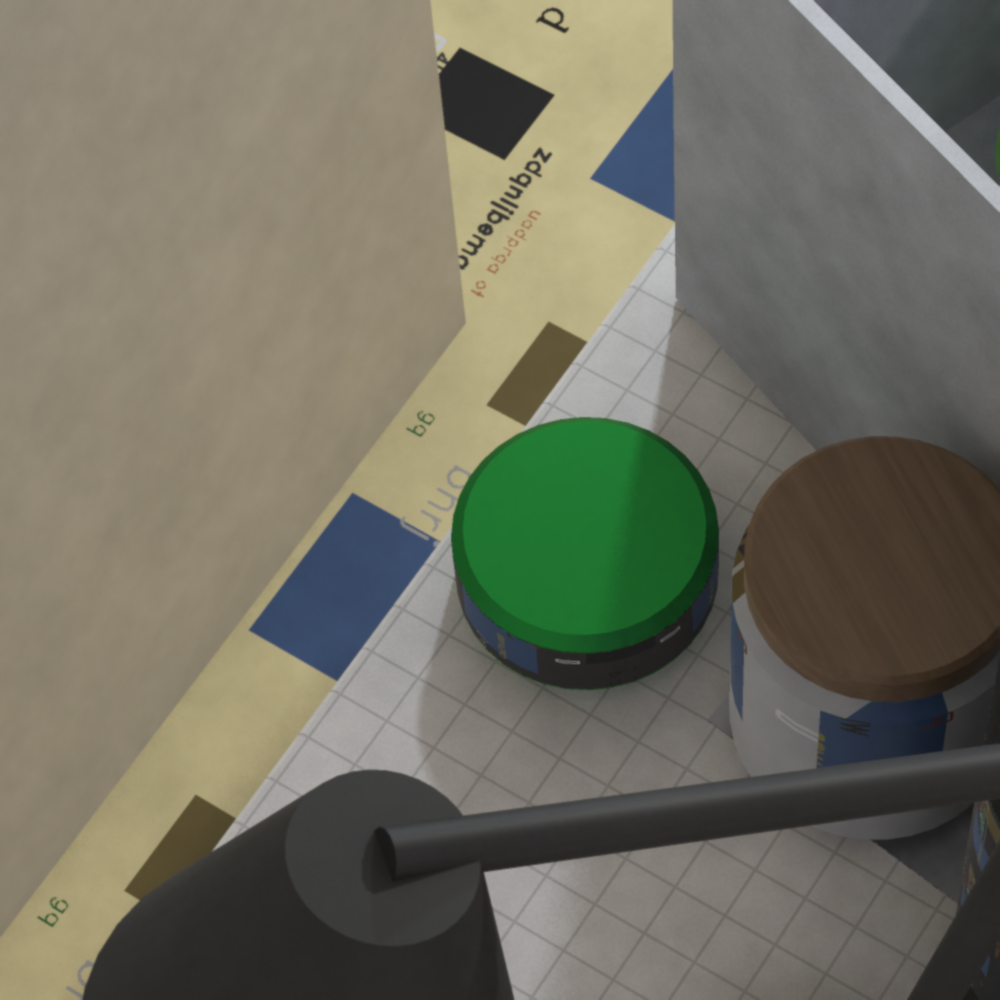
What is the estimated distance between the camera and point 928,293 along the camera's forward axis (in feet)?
3.292

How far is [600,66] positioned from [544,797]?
0.984 metres

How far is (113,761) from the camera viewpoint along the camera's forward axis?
5.882 ft

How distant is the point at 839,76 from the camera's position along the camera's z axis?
0.971 m

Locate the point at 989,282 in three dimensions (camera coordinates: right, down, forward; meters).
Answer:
(0.135, -0.060, 0.964)

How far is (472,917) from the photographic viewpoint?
704 mm

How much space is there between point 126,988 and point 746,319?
0.454 metres

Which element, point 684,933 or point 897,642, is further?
point 684,933

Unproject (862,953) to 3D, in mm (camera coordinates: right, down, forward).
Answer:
(111, 139, 1068)

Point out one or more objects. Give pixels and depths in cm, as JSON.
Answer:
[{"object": "jar", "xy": [867, 615], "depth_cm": 100.1}]

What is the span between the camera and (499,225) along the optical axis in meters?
1.969

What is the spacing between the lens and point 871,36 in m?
1.125

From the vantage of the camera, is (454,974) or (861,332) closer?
(454,974)

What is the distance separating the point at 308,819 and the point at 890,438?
1.213 ft

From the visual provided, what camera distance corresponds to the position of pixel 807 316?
3.585 ft

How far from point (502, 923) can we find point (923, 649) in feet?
0.560

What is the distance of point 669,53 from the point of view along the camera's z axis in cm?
202.1

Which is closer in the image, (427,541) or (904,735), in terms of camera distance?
(904,735)
